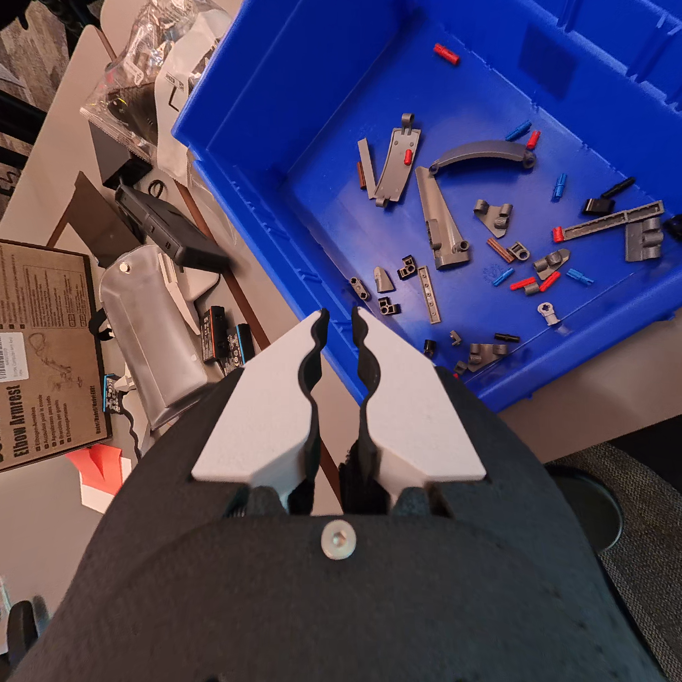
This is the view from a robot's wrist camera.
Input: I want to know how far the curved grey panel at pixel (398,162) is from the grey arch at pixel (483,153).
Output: 0.068m or so.
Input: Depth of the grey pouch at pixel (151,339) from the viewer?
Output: Around 0.341m.
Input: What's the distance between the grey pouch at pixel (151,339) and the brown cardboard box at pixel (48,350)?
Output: Straight line: 0.173m.
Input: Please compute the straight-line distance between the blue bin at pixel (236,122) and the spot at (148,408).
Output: Estimated: 0.313m.
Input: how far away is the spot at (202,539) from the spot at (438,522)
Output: roughly 0.041m
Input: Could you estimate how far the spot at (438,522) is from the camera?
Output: That's 0.051m.
